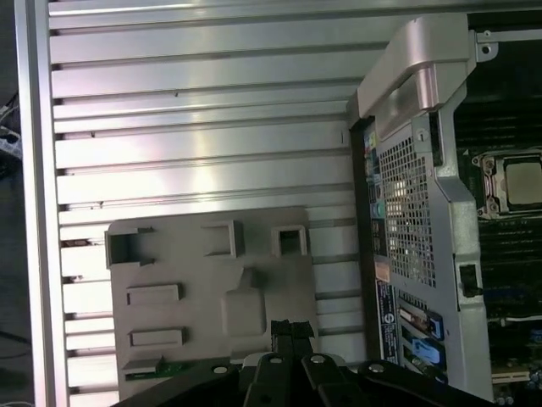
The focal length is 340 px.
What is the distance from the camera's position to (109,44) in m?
0.37

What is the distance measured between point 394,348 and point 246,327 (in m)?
0.21

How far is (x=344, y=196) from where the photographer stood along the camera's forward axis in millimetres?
374

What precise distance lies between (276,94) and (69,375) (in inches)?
15.07

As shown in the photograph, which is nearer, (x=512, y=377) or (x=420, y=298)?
(x=420, y=298)

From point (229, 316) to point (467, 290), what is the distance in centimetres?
15.1

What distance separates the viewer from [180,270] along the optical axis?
360mm

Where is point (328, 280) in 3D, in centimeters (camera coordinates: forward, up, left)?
(37.0, -7.9, -6.5)

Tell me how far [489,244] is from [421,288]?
0.16m

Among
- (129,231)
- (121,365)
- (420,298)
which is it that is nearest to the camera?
(420,298)

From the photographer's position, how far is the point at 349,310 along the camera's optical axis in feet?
1.21

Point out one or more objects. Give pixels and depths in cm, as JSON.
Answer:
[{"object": "plate", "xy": [196, 281], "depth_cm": 36.0}]

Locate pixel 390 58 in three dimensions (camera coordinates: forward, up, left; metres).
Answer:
(0.240, 0.107, -0.087)

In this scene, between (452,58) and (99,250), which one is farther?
(99,250)

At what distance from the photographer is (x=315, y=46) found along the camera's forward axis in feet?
1.24

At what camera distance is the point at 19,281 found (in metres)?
1.17

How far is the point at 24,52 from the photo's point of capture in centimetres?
37.1

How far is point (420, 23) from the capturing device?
210 mm
